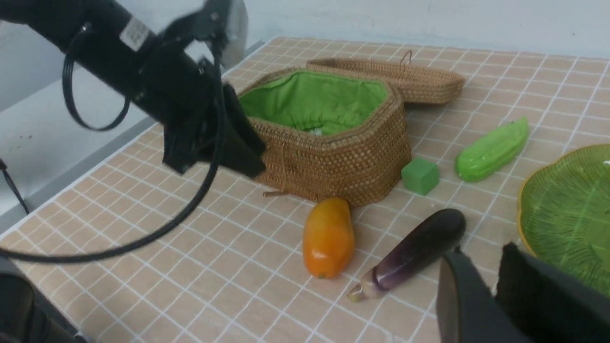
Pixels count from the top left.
Need depth of the spot at pixel (326, 166) from the camera. Give it in inches.
=> roughly 22 in
Next, the distance between the spot at pixel (438, 240) and the spot at pixel (120, 222). Give it in inches.
=> roughly 21 in
camera to the spot at pixel (106, 289) distance pls
Give it in inches.
=> roughly 24 in
how far away is the spot at pixel (326, 166) from the spot at pixel (493, 57)
Give it in inches.
=> roughly 18 in
Tell me how far into the scene the spot at pixel (553, 136) sits, measured from the camera. Give it in inches.
=> roughly 24 in
From this vantage point, how far off is the spot at pixel (350, 215)? Give it in inches.
=> roughly 24 in
Tell me the distance from the viewpoint to the spot at pixel (493, 57). Give it in inches.
=> roughly 32 in
